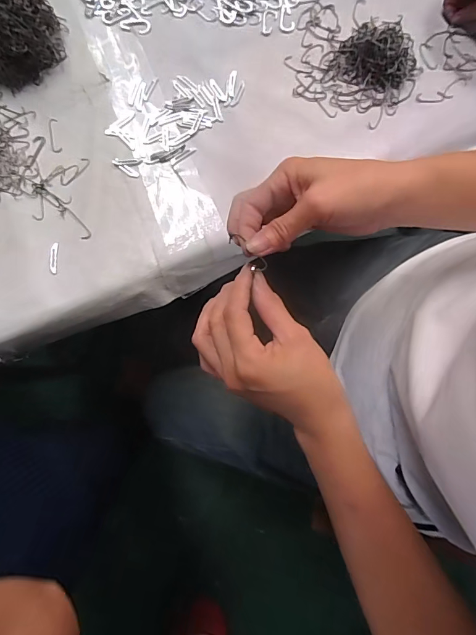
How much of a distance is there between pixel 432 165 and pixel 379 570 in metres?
0.271

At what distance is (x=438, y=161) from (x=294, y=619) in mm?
1244

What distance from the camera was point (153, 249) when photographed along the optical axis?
0.432 metres

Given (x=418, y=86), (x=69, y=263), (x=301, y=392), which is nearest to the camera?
(x=301, y=392)

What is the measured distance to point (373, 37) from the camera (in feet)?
1.448

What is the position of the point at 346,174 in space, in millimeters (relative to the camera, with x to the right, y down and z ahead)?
(72, -97, 268)

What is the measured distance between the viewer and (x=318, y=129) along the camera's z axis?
0.462m

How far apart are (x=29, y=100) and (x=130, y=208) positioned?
0.612 feet

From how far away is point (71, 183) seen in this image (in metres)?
0.436

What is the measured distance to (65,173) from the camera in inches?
17.16

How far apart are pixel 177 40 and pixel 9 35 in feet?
0.618

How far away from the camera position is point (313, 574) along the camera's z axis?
1245 millimetres

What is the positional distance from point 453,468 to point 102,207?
393mm

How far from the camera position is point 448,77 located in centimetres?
47.7

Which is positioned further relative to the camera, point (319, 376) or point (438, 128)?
point (438, 128)

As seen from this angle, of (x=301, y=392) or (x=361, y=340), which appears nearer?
(x=301, y=392)

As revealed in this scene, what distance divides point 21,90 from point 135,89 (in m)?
0.137

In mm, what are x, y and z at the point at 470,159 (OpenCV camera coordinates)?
(159, -110, 281)

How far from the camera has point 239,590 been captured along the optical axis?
45.68 inches

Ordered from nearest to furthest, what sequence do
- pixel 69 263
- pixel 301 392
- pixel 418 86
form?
1. pixel 301 392
2. pixel 69 263
3. pixel 418 86

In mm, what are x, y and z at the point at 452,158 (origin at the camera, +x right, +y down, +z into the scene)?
(146, -111, 279)

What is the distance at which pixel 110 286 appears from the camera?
422mm
